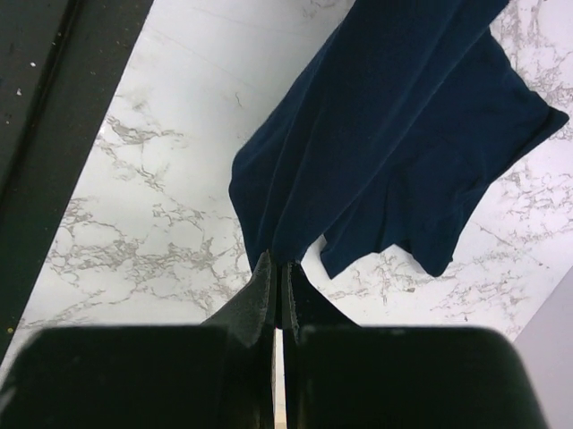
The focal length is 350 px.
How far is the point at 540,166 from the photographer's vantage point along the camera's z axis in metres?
0.440

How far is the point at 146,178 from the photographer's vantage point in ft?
0.882

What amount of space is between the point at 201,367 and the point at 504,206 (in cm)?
50.5

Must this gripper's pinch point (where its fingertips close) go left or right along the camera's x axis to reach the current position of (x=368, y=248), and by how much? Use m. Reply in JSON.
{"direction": "right", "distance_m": 0.090}

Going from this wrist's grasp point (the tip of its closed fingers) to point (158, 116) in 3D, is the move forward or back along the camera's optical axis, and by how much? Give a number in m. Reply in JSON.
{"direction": "forward", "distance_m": 0.106}

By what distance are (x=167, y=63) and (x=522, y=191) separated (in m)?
0.445

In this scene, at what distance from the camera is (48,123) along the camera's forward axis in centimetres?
23.1

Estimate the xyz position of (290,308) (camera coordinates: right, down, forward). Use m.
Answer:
(0.001, 0.024, 0.090)

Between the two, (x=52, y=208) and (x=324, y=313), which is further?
(x=52, y=208)

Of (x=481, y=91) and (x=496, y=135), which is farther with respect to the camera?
(x=496, y=135)

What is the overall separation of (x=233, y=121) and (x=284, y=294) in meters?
0.202

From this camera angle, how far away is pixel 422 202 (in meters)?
0.365

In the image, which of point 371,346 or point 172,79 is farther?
point 172,79

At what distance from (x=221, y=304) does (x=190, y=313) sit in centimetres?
3.0

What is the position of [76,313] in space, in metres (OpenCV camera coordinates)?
(-0.175, 0.082, 0.291)

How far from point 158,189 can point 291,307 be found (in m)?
0.216

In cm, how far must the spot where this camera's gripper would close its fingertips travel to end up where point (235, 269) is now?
19.1

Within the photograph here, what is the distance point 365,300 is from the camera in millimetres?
418

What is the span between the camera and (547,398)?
1.800 feet

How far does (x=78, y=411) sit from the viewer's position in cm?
3.0

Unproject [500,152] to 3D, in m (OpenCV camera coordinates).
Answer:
(0.232, -0.068, 0.374)

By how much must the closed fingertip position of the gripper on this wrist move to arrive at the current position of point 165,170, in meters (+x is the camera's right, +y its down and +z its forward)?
(-0.091, -0.056, 0.122)

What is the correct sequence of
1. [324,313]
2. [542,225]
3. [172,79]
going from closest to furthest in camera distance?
[324,313] < [172,79] < [542,225]

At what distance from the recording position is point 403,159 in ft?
1.126

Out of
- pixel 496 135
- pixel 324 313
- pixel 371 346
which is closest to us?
pixel 371 346

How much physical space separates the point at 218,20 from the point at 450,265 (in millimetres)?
393

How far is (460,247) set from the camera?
1.460ft
